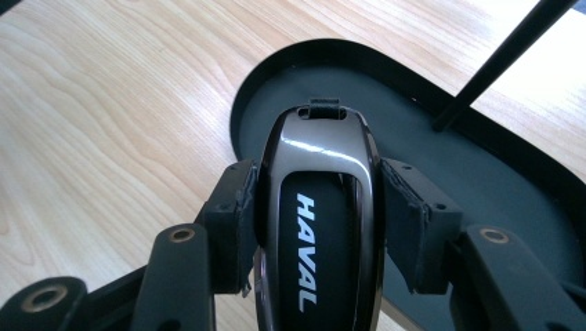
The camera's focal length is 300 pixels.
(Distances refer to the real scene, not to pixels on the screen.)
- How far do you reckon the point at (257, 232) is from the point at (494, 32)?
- 32.2 centimetres
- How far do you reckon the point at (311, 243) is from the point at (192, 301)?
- 4.2 centimetres
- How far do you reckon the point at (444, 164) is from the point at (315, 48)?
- 15.2 centimetres
